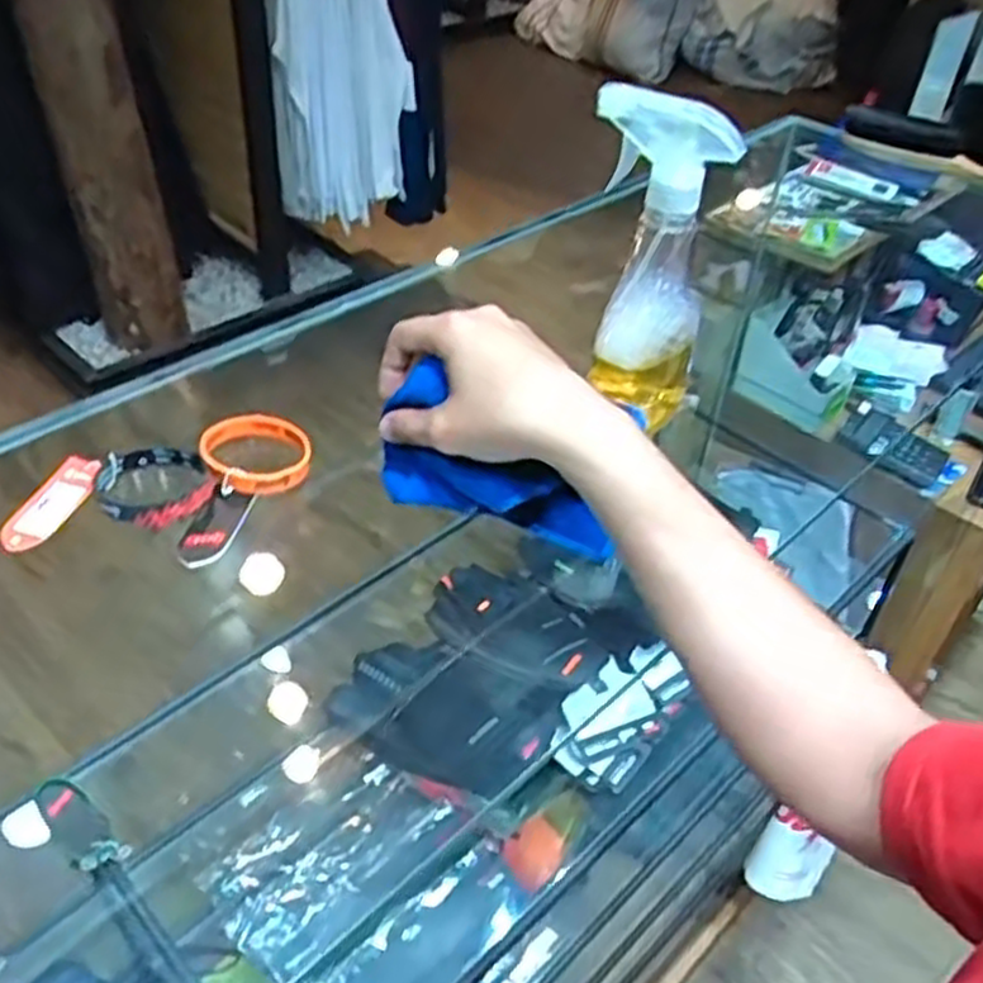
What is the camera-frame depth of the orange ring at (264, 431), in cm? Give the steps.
Edge pixels: (198, 452), (313, 452)
True span parallel to the image plane: about 7.2 cm
Span in the image = 313 - 198 = 115 px
Focal length: about 920 px
Depth = focal length * true span / span in the image = 920 * 7.2 / 115 = 57.6 cm
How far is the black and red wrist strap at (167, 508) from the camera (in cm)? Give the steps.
Edge pixels: (93, 488), (214, 488)
True span parallel to the image plane: about 7.2 cm
Span in the image = 214 - 93 = 121 px
Depth = focal length * true span / span in the image = 920 * 7.2 / 121 = 54.7 cm
